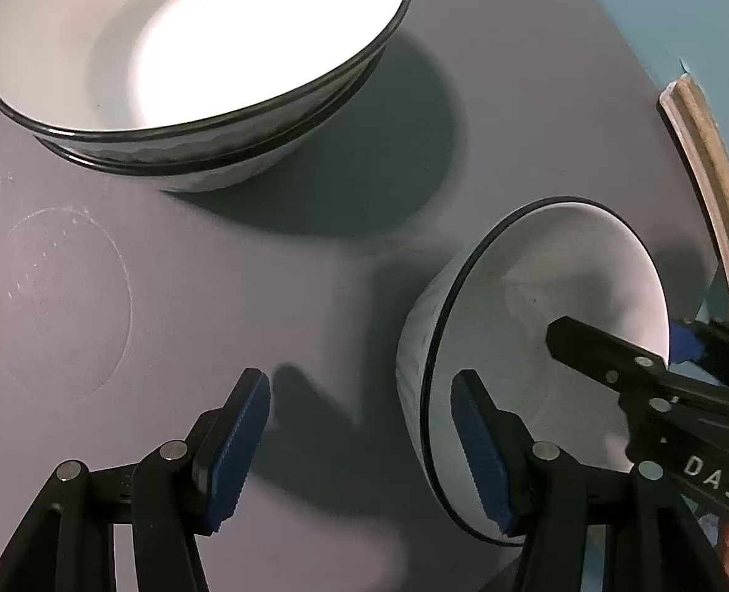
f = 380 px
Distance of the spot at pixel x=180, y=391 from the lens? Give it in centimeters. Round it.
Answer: 12 cm
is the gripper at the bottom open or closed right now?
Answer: It's open, with its two fingers spread well apart.
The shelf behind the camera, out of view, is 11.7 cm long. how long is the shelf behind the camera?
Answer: 11.7 cm
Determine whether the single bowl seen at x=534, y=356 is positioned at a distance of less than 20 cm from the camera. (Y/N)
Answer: Y
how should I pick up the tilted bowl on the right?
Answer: Pinch it gently by the rim, one finger inside and one outside, and keep it steady so it doesn't slip or hit the table.
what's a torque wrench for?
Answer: It tightens a bolt or nut to a set torque so it isn't over- or under-tightened.
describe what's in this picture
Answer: A dark gripper with open fingers reaches toward a tilted white bowl with a dark rim on a grey surface, with stacked similar bowls at the upper left and another dark mechanical part at the right.
